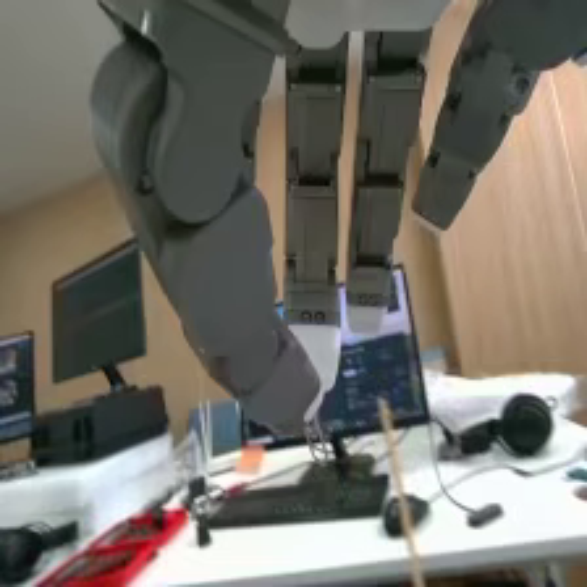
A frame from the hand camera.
- Estimate the distance from the camera to the spot at 22,250. Answer in cm. Roughly is fine. Leave out the unit.
= 339
- Which is nearer to us in this shot, the spot at 504,224 or the spot at 210,397?
= spot at 504,224
- The spot at 313,538 from the spot at 543,242, distance? Answer in cm. Roughly is fine. Leave out the unit.
= 228
- How far away does the spot at 61,399 sit from the point where this was shot? Answer in cm. Roughly is fine. Leave out the unit.
= 314
- The spot at 522,237 — depth? Answer in cm. Roughly is fine. Leave out the unit.
= 229
